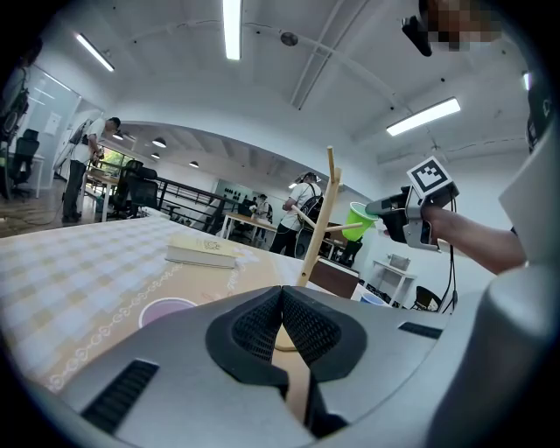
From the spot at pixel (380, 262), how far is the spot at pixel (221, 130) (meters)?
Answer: 4.53
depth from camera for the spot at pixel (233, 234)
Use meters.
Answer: 3.89
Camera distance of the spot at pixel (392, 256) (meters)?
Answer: 2.40
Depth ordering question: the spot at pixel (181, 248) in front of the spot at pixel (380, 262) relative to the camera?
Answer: yes
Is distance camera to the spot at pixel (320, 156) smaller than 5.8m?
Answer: yes
